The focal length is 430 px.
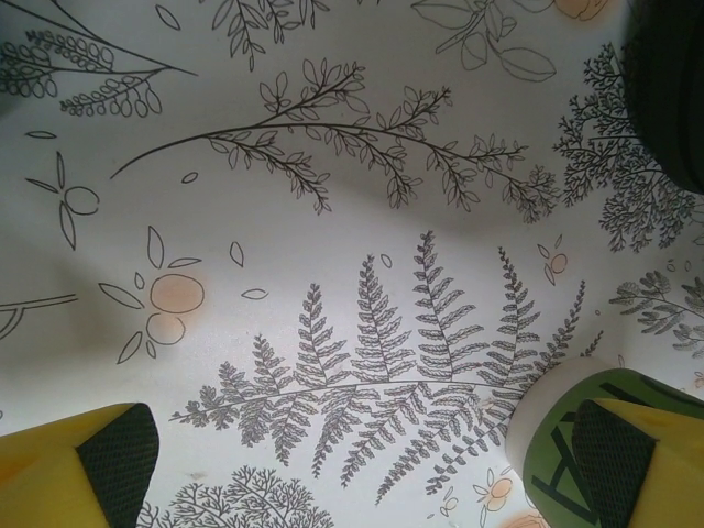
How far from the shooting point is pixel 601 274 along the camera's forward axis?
162mm

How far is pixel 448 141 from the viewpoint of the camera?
0.123m

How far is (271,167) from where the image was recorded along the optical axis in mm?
108

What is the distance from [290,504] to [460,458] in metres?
0.067

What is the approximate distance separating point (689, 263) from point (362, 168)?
154 mm

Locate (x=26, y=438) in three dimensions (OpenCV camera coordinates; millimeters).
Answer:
(-58, 31, 75)

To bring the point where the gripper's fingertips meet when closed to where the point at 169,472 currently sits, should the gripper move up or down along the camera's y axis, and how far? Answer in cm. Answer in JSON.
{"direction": "down", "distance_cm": 2.6}

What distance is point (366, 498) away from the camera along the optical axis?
0.155 meters

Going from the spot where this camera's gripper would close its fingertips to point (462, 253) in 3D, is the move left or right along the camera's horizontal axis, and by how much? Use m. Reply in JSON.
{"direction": "right", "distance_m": 0.032}

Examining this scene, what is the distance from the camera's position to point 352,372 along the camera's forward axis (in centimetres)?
13.6

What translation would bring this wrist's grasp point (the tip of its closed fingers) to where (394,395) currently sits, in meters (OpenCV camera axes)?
(0.011, 0.010, 0.051)

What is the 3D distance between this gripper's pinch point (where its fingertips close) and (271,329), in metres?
0.041

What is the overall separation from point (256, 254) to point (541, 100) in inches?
3.81

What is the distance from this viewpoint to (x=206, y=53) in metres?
0.095

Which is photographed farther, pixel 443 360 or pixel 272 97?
pixel 443 360

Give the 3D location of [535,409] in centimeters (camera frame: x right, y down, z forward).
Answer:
(6.8, 5.5, 16.1)

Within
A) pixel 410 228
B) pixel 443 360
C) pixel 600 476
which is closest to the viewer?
pixel 600 476

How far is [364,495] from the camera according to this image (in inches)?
6.07

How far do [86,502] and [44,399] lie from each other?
1.84 inches

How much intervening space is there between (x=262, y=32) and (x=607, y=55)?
0.107 metres

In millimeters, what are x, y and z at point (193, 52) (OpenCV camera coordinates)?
(-36, -47, 94)

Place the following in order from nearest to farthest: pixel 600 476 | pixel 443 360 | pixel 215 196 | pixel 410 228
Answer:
pixel 600 476, pixel 215 196, pixel 410 228, pixel 443 360

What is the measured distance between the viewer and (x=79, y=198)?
95 mm

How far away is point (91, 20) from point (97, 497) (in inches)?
3.64

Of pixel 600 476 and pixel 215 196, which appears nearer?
pixel 600 476

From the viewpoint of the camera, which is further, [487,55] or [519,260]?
[519,260]

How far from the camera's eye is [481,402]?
16.0 centimetres
